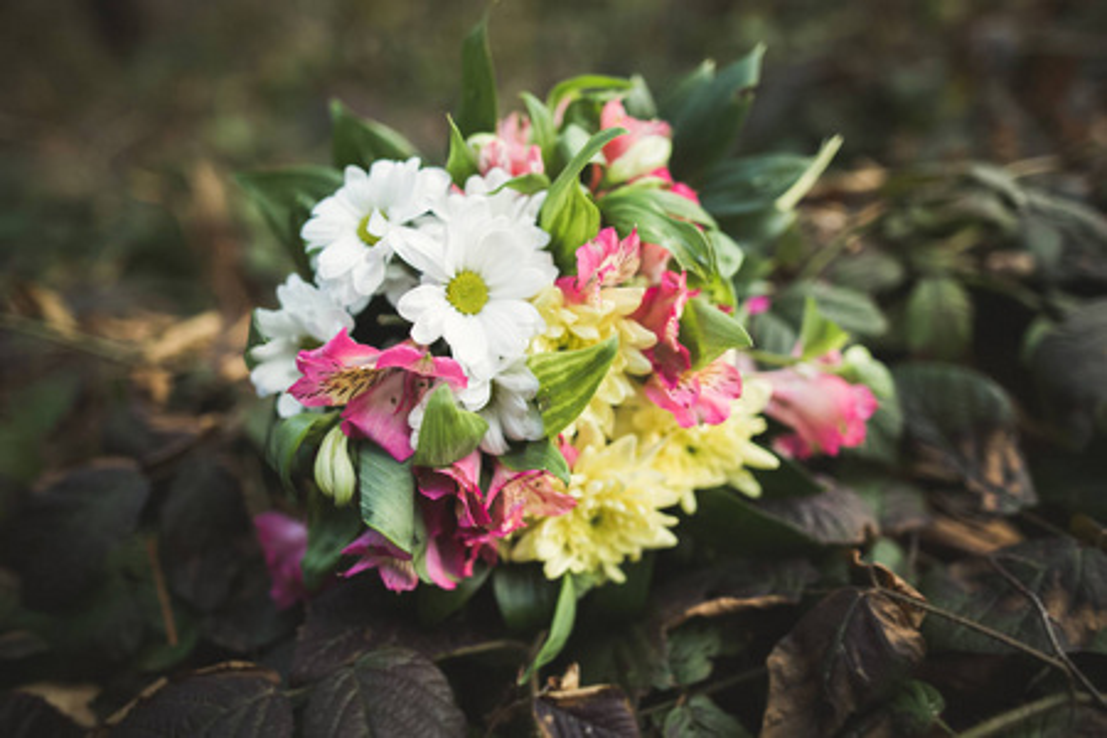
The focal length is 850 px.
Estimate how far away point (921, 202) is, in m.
0.50
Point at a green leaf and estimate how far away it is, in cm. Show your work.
Location: (965, 434)
Edge pixels: (911, 365), (1022, 507)
Apparent size = sqrt((1022 - 911)^2 + (507 - 365)^2) = 180 px
True size: about 8.5 cm
Depth = focal length * true size / apparent size = 850 * 8.5 / 180 = 40.1 cm
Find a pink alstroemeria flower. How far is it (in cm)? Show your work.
Location: (372, 387)
Edge pixels: (298, 380), (463, 387)
Apparent size = sqrt((463 - 298)^2 + (387 - 380)^2) = 165 px
True size: about 5.7 cm
Depth = focal length * true size / apparent size = 850 * 5.7 / 165 = 29.4 cm
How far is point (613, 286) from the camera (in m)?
0.32
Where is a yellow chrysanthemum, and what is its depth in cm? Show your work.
Location: (603, 515)
Edge pixels: (544, 564), (655, 471)
Apparent size = sqrt((655 - 544)^2 + (564 - 471)^2) = 145 px
True size: about 5.5 cm
Depth = focal length * true size / apparent size = 850 * 5.5 / 145 = 32.2 cm
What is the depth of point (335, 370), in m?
0.29
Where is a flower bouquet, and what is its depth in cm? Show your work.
Location: (537, 338)
Edge pixels: (271, 441), (837, 141)
Apparent size = sqrt((837 - 271)^2 + (441 - 141)^2) = 641 px
True size: about 23.7 cm
Depth = focal length * true size / apparent size = 850 * 23.7 / 641 = 31.4 cm
